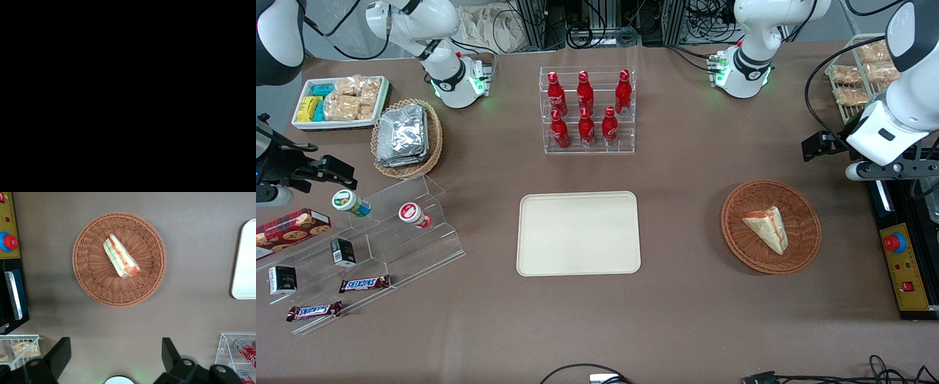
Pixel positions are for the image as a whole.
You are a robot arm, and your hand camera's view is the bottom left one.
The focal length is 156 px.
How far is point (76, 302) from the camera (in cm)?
58.5
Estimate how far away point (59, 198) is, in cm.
48.6
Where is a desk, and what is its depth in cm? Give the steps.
Pixel: (192, 252)
Edges: (26, 288), (230, 288)
Span in the image = 230 - 26 = 204 px
Physical span: about 74.4 cm
Depth = focal length * physical span / span in the image = 156 * 74.4 / 204 = 56.9 cm
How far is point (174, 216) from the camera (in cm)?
48.9
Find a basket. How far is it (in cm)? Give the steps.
Pixel: (96, 294)
Edges: (72, 259), (166, 259)
Span in the image = 166 - 72 = 94 px
Physical span: about 29.2 cm
Depth = focal length * physical span / span in the image = 156 * 29.2 / 94 = 48.5 cm
